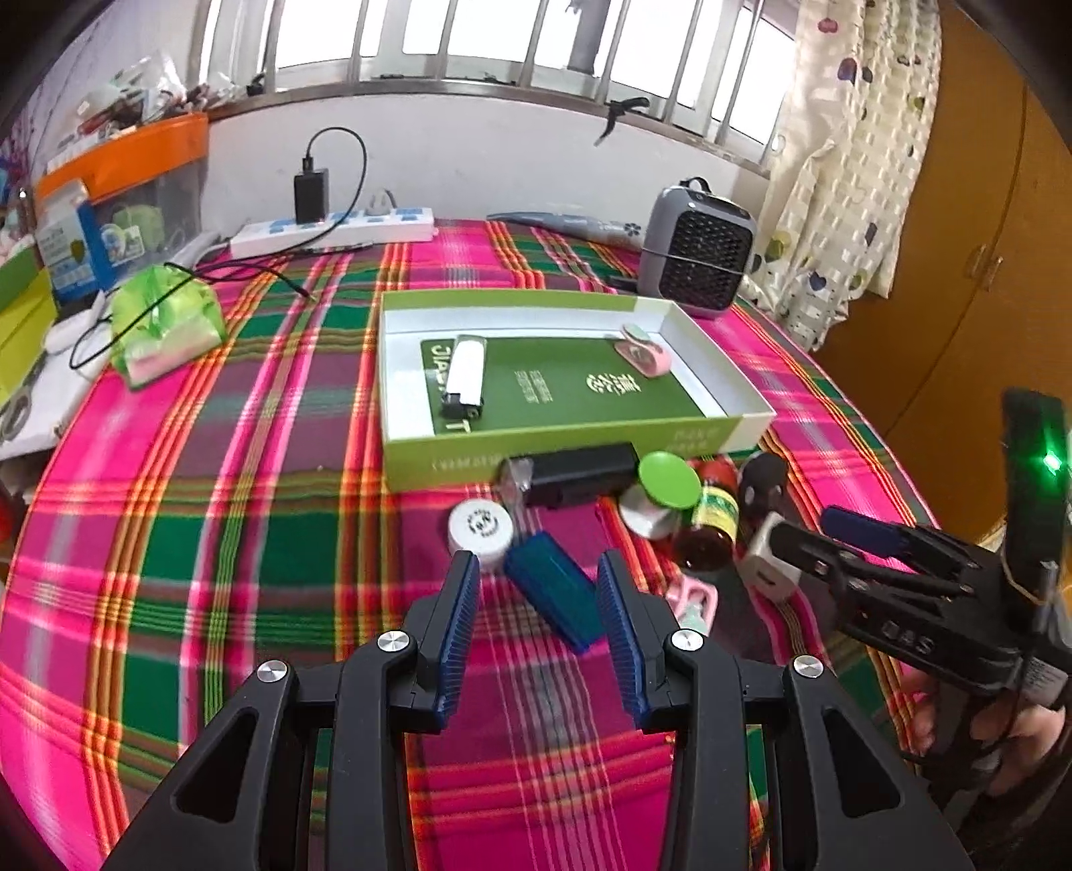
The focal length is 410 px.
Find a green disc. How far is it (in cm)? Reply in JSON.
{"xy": [668, 479], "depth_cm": 19.0}
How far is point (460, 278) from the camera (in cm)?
35.4
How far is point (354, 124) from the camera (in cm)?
44.0
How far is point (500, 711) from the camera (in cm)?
13.3
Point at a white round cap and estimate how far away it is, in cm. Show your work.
Pixel: (482, 527)
Opposite edges: (450, 517), (509, 546)
Span in the image = √((509 − 450)² + (546 − 517)²) = 66 px
Real span ≈ 2.7 cm
Depth = focal length × real span ÷ span in the image = 410 × 2.7 ÷ 66 = 16.8 cm
